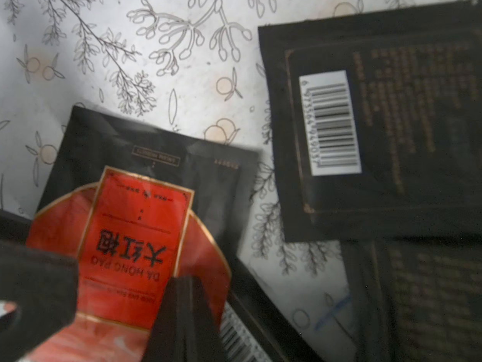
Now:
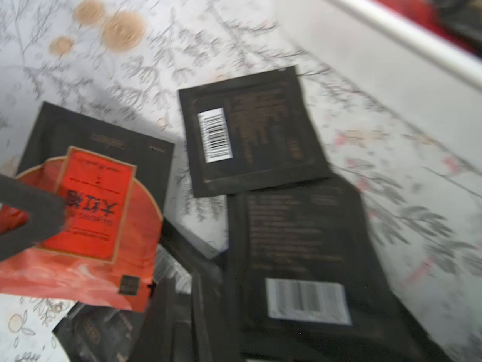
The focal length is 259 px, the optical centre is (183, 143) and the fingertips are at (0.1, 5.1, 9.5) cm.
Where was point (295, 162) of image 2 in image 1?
out of view
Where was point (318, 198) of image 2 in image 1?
out of view
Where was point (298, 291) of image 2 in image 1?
out of view
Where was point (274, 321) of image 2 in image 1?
out of view
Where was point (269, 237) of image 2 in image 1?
[443, 350]
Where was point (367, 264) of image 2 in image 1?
out of view
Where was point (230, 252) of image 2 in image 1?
[355, 361]
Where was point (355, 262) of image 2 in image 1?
out of view
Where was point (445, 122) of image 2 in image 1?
out of view
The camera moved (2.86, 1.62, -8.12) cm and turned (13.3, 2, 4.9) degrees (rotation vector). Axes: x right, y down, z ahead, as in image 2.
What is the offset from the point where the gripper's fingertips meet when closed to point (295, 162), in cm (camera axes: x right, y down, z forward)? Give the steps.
Match in image 1: out of view, so can't triangulate
Estimated depth ≈ 16.4 cm
Right of the camera = (x - centre x) · depth / focal length = (295 - 183) · 16.4 / 259 = 7.1 cm
Down from the camera = (y - centre y) · depth / focal length = (162 - 143) · 16.4 / 259 = 1.2 cm
From the fingertips = (right, down, depth) - fingertips = (7.1, 1.2, 16.4) - (0.1, 5.1, 9.5) = (7.0, -3.9, 6.9) cm
Between the fingers? no
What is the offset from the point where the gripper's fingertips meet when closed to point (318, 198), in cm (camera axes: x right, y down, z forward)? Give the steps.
Match in image 1: out of view, so can't triangulate
Estimated depth ≈ 15.2 cm
Right of the camera ≈ 7.9 cm
Down from the camera ≈ 3.0 cm
From the fingertips = (right, down, depth) - fingertips = (7.9, 3.0, 15.2) - (0.1, 5.1, 9.5) = (7.8, -2.1, 5.7) cm
Between the fingers? no
